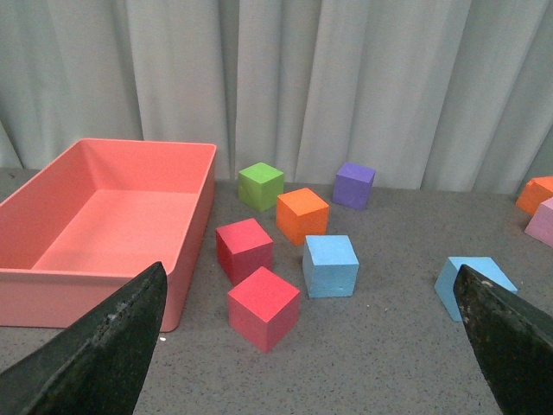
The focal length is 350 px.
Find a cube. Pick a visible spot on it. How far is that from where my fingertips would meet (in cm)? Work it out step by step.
Where the fingertips would meet: at (311, 275), depth ~ 10.2 cm
Cube: at (263, 303), depth ~ 37.7 cm
Ahead = object depth - fingertip depth = 37.7 - 10.2 = 27.5 cm
Right of the fingertips ~ -2.3 cm
Down from the fingertips ~ 8.0 cm
Total distance = sqrt(ahead**2 + right**2 + down**2) = sqrt(27.5**2 + (-2.3)**2 + 8.0**2) = 28.7 cm
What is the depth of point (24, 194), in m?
0.465
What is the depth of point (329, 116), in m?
0.638
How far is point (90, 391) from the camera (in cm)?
6.5
